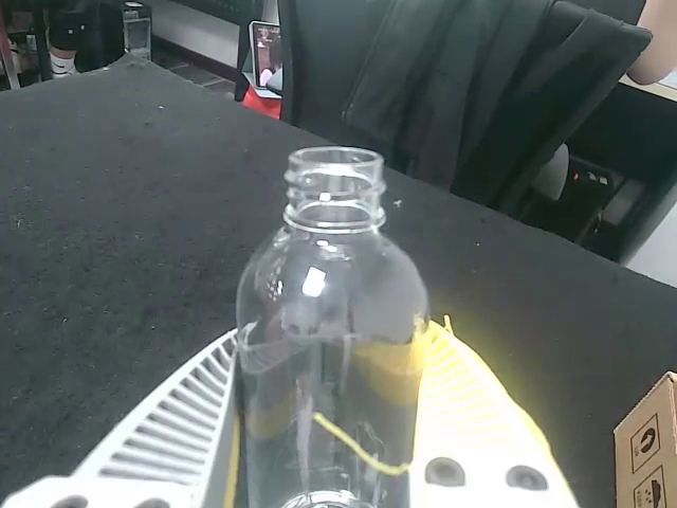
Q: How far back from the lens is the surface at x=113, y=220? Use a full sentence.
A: The camera sees the surface at x=113, y=220 at a depth of 364 mm.
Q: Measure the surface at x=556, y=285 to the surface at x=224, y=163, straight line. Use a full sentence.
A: Measured point to point, the surface at x=556, y=285 and the surface at x=224, y=163 are 317 mm apart.
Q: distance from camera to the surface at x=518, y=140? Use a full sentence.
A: From the viewpoint of this photo, the surface at x=518, y=140 is 598 mm away.
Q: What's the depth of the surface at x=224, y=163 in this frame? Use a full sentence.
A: Looking through the camera, the surface at x=224, y=163 is about 460 mm away.
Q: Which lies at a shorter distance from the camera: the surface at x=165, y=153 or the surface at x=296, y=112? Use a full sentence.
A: When the surface at x=165, y=153 and the surface at x=296, y=112 are compared by distance to the camera, the closer is the surface at x=165, y=153.
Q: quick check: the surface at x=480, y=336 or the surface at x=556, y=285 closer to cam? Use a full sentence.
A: Comparing the surface at x=480, y=336 and the surface at x=556, y=285, the smaller distance from the camera belongs to the surface at x=480, y=336.
